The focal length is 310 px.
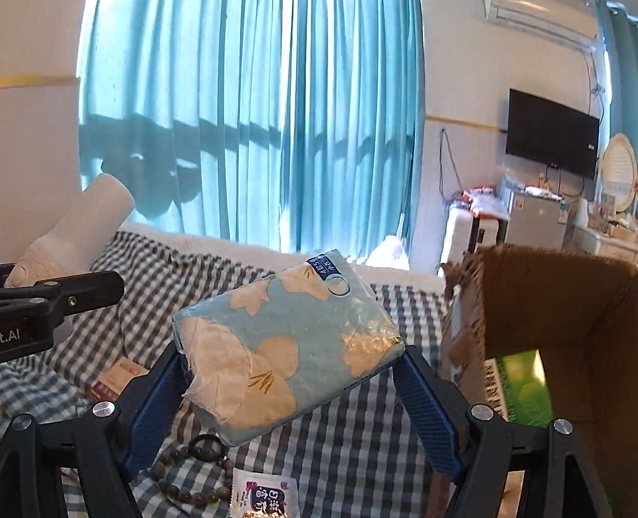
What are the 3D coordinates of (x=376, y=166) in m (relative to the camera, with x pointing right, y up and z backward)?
(0.403, 0.634, -2.080)

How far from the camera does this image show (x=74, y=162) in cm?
66.3

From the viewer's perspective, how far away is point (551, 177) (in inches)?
63.74

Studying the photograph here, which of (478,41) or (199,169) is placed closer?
(199,169)

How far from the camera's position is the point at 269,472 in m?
0.252

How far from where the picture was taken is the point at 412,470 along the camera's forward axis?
24.3cm

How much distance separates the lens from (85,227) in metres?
0.134

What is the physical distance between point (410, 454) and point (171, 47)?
1.372 meters

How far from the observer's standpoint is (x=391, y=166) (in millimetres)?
2071

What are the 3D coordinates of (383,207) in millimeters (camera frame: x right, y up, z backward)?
(457, 365, -2176)

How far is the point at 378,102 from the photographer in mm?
1938

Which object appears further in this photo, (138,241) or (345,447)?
(138,241)

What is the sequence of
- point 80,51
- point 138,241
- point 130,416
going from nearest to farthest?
point 130,416, point 138,241, point 80,51

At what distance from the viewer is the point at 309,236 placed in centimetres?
242.9

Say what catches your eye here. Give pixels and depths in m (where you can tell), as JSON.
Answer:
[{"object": "tissue pack", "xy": [289, 344], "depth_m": 0.102}, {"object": "box", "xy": [600, 328]}]

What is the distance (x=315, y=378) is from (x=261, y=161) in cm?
198.1

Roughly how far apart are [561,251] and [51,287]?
35.3 cm

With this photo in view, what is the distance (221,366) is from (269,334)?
1.9 cm
